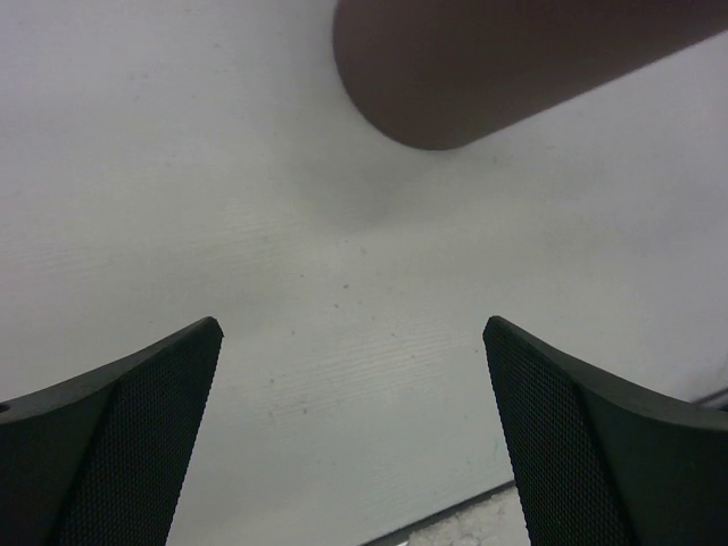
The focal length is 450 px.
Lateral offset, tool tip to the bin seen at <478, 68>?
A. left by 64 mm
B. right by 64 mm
B

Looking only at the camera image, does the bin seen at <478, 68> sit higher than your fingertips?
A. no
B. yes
B

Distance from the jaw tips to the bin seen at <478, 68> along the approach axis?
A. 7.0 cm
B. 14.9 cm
B

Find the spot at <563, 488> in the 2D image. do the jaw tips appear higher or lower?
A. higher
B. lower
A

